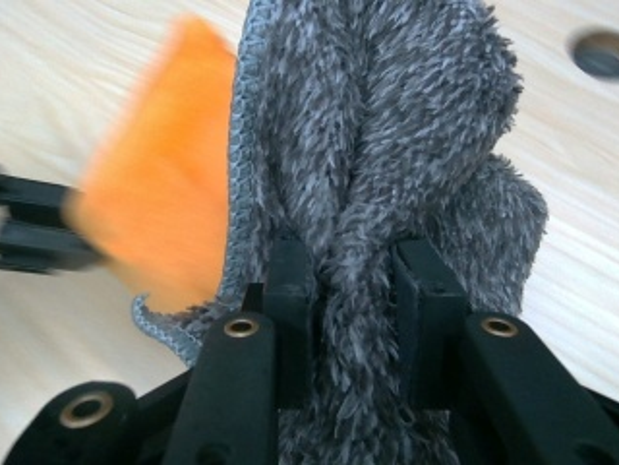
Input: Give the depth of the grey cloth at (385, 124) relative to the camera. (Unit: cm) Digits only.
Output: 9.5
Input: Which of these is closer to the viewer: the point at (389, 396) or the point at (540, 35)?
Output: point at (389, 396)
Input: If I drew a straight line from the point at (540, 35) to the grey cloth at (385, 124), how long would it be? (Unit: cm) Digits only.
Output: 28.2
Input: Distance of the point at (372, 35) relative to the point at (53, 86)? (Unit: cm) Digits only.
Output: 30.5
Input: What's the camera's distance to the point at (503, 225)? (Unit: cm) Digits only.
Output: 11.8
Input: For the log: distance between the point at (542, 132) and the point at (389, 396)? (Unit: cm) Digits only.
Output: 24.6
